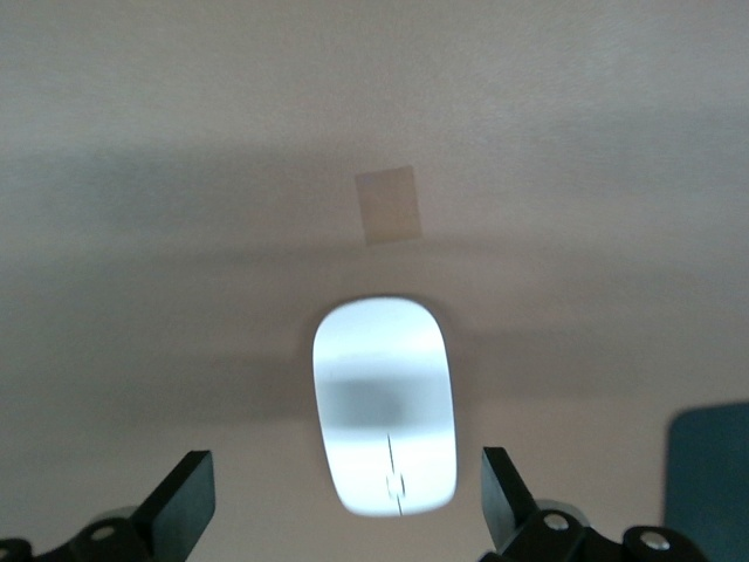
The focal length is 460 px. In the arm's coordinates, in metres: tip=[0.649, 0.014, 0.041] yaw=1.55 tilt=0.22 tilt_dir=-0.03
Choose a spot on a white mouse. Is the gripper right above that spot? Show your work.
White mouse: at (380, 369)
Going straight down, the gripper lands at: (355, 393)
Gap right in the picture ~ 0.012 m
Gap up in the picture ~ 0.011 m
Picture right, in the arm's axes = (cos(yaw), sin(yaw)) = (cos(1.55), sin(1.55)) = (0.021, 1.000)
Picture up, in the arm's axes = (-sin(yaw), cos(yaw)) = (-1.000, 0.021)
Move = gap right * picture right + gap up * picture up = 0.012 * (0.021, 1.000) + 0.011 * (-1.000, 0.021) = (-0.011, 0.012) m
New position = tip + move = (0.649, 0.014) + (-0.011, 0.012) = (0.638, 0.026) m
Distance to move = sqrt((-0.011)**2 + 0.012**2) = 0.016 m
Lined up (within 0.02 m)? 0.016 < 0.02, so yes
